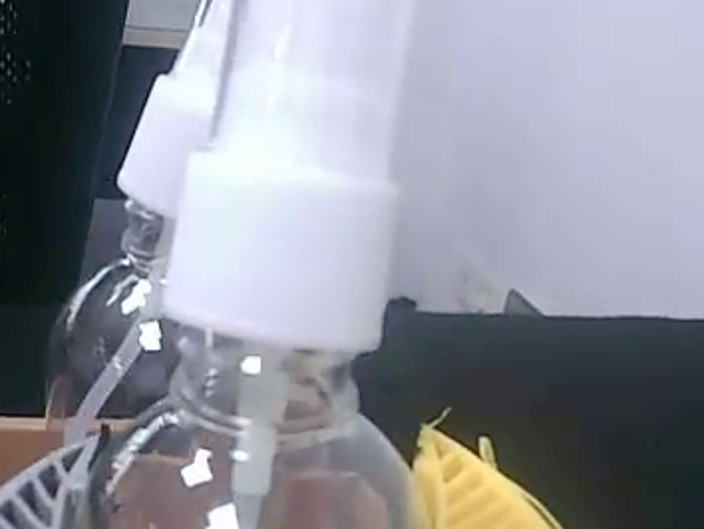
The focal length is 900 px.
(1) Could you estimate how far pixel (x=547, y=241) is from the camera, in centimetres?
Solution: 135.0
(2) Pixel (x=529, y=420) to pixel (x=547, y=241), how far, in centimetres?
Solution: 102.6
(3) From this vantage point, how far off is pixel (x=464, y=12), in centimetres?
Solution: 160.4
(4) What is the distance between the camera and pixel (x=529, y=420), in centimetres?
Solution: 35.1
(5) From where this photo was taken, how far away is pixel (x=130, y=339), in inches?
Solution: 5.3
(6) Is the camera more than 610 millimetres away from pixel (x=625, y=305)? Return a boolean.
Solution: True
